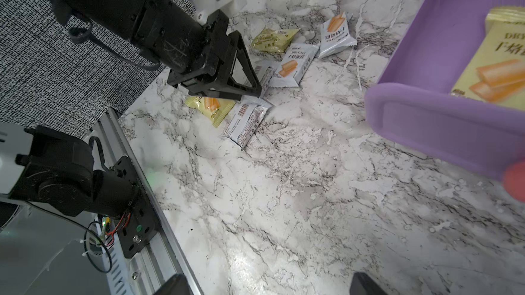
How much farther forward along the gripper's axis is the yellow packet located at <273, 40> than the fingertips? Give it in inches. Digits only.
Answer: 14.4
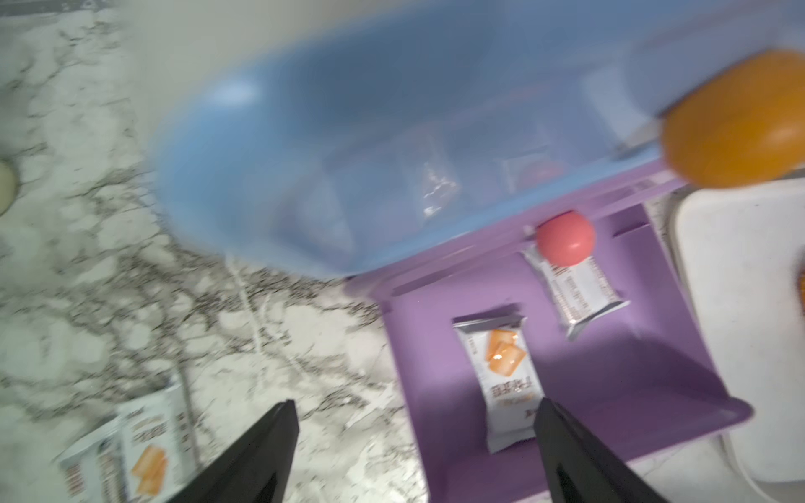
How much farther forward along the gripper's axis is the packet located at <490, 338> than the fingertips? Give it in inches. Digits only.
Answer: 3.9
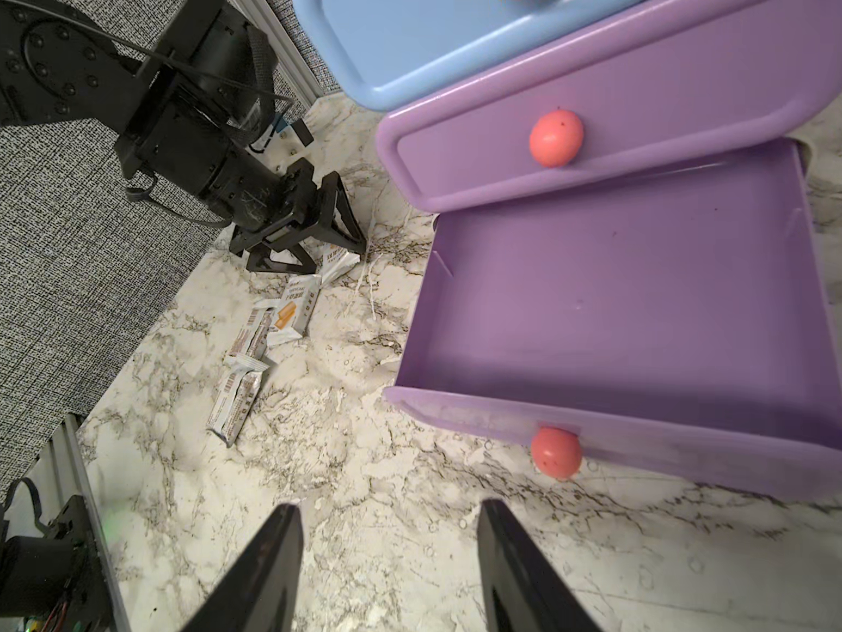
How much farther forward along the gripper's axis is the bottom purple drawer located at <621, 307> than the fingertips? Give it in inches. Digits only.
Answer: 5.8
